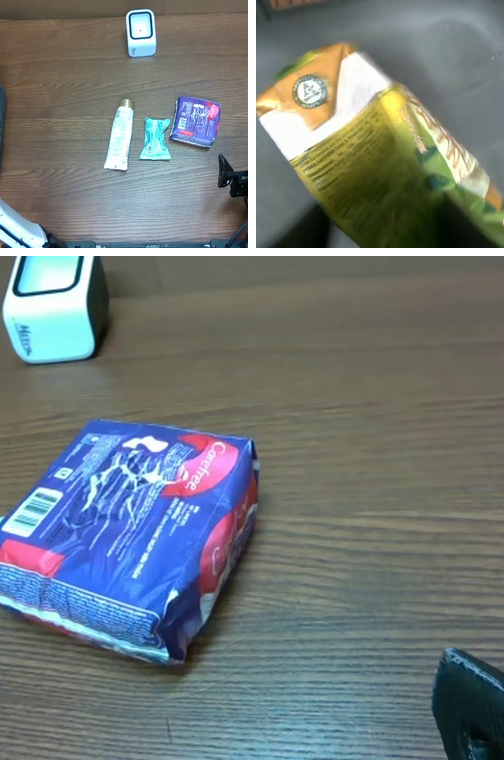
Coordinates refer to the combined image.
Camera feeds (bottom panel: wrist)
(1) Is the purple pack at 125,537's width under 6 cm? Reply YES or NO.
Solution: NO
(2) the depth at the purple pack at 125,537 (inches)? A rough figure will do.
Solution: 9 in
